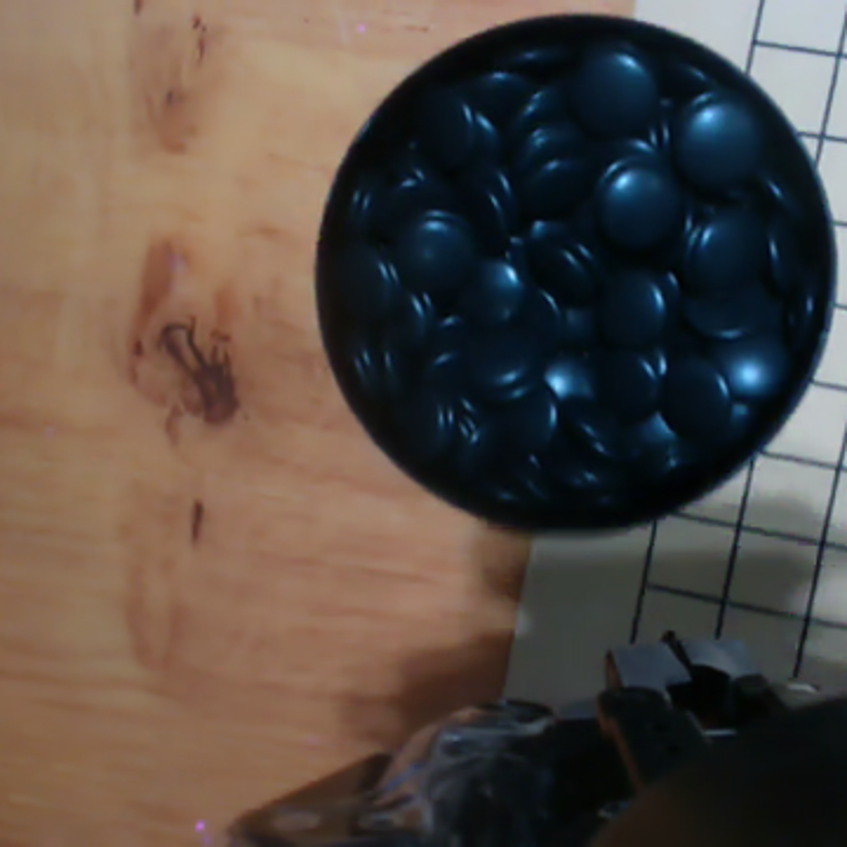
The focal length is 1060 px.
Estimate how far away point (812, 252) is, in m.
0.26
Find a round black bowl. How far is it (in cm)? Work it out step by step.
Position in the image: (575, 255)
Edge pixels: (318, 272), (831, 272)
Size in the image = 831 - 318 = 513 px
Actual size ≈ 12.7 cm
Depth = focal length × actual size / size in the image = 1060 × 12.7 / 513 = 26.2 cm
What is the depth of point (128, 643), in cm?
33.6
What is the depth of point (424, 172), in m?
0.27
